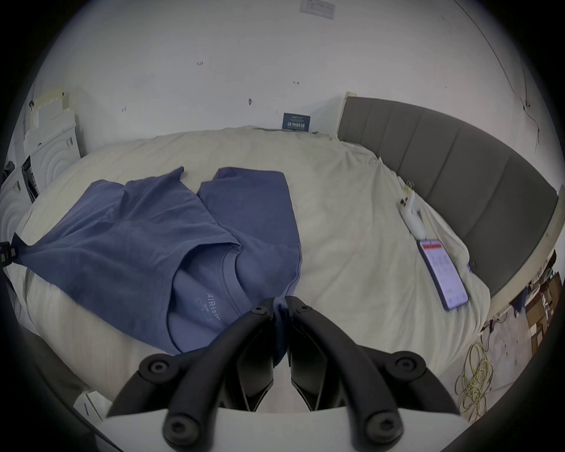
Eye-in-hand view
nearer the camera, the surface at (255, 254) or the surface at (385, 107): The surface at (255, 254).
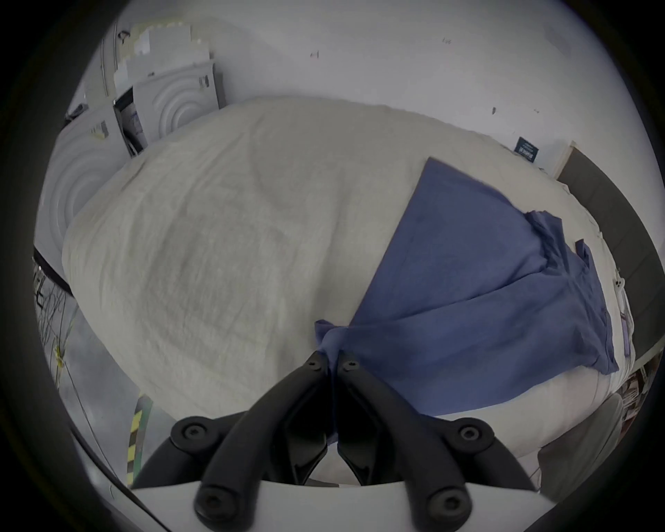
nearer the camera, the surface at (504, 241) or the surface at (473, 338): The surface at (473, 338).
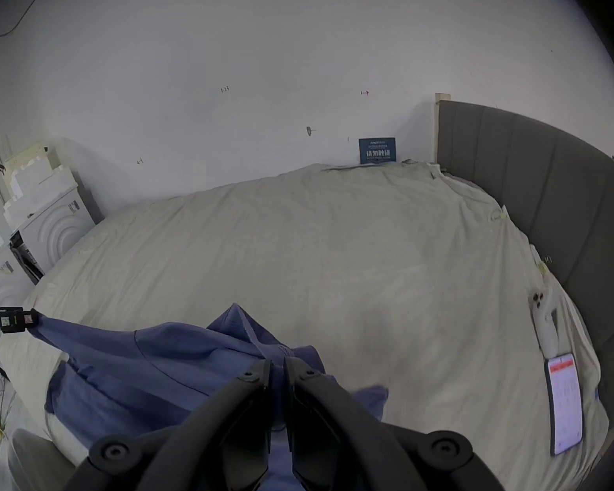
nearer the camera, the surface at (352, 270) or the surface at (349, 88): The surface at (352, 270).
